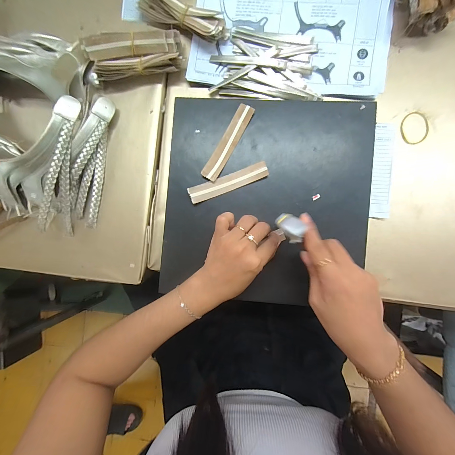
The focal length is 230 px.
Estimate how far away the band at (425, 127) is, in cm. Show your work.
Opposite edges: (415, 111), (414, 145)
True span ≈ 5.2 cm
Span in pixels = √((415 − 414)² + (145 − 111)²) = 34 px
Distance from the camera = focal length × true span / span in pixels = 230 × 5.2 / 34 = 35.2 cm
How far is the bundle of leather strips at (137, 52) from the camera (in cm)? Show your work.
Opposite edges: (87, 58), (182, 44)
True span ≈ 14.8 cm
Span in pixels = √((182 − 87)² + (58 − 44)²) = 96 px
Distance from the camera = focal length × true span / span in pixels = 230 × 14.8 / 96 = 35.5 cm
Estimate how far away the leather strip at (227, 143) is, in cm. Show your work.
Opposite edges: (249, 106), (206, 179)
True span ≈ 12.7 cm
Span in pixels = √((249 − 206)² + (179 − 106)²) = 85 px
Distance from the camera = focal length × true span / span in pixels = 230 × 12.7 / 85 = 34.4 cm
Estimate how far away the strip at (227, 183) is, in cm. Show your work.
Opposite edges: (189, 196), (267, 168)
True span ≈ 12.4 cm
Span in pixels = √((267 − 189)² + (196 − 168)²) = 83 px
Distance from the camera = focal length × true span / span in pixels = 230 × 12.4 / 83 = 34.4 cm
